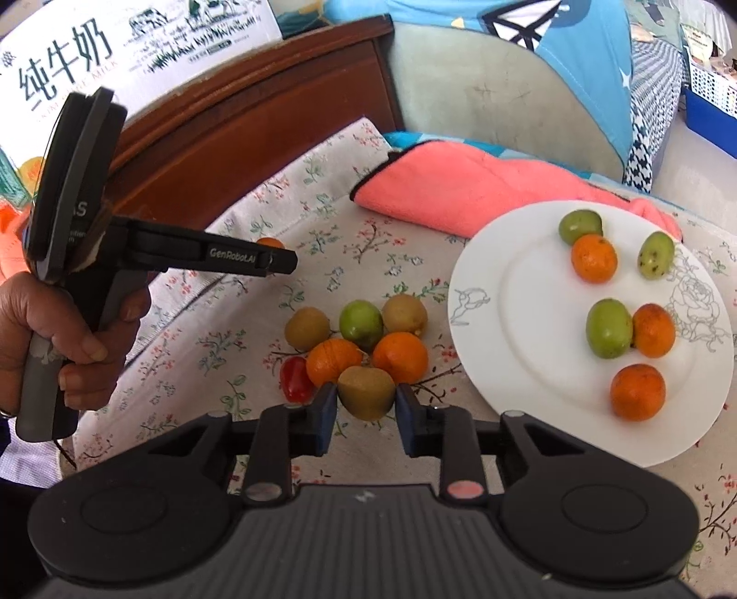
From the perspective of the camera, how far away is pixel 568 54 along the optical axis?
0.217m

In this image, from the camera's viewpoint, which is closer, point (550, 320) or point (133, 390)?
point (550, 320)

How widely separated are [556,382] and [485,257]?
0.099 meters

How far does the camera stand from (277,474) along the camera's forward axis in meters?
0.062

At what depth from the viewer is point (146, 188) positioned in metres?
0.275

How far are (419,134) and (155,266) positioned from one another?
1.270 feet

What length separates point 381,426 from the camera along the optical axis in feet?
0.599

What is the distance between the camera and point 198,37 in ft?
0.845

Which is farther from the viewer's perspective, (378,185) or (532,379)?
(378,185)

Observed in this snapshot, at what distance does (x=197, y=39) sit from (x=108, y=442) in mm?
422

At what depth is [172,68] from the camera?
260 millimetres

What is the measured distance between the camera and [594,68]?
210 millimetres

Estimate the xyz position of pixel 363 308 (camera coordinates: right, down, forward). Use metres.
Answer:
(0.000, -0.001, 0.212)

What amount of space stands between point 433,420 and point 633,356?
0.149 m

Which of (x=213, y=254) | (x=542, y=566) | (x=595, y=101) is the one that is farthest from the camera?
(x=595, y=101)

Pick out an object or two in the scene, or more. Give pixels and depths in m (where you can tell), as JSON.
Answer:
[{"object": "milk carton box", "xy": [115, 51]}, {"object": "brownish-green kiwi-like fruit", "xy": [366, 392], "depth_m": 0.133}, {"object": "pink cloth", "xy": [479, 194], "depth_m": 0.258}, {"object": "red tomato", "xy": [297, 379], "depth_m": 0.200}, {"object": "orange", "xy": [271, 243]}, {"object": "white plate", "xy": [521, 318], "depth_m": 0.194}]

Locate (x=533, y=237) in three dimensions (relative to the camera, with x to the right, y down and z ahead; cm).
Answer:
(12.5, -5.3, 22.8)

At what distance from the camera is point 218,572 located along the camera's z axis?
0.115 feet
